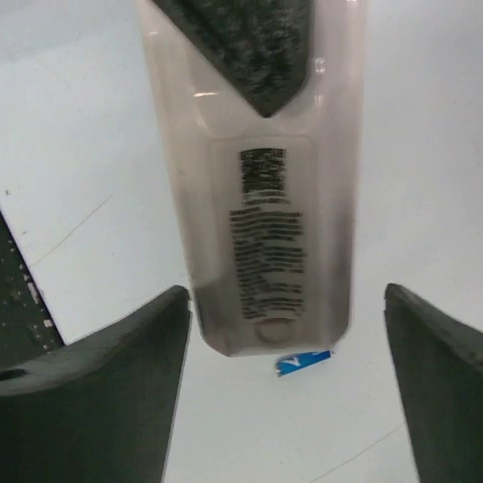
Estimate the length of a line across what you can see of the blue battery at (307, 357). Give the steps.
True size ≈ 4.2 cm
Endpoints: (276, 368), (329, 351)
Size in pixels = √((329 − 276)² + (368 − 351)²) = 56 px
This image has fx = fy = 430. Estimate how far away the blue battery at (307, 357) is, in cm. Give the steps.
Distance from the camera = focal length × true size / size in pixels = 430 × 4.2 / 56 = 32.2 cm
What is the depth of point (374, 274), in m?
0.351
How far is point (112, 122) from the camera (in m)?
0.332
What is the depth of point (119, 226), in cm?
32.1
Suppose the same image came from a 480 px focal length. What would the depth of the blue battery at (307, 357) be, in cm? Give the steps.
Distance from the camera = focal length × true size / size in pixels = 480 × 4.2 / 56 = 36.0 cm
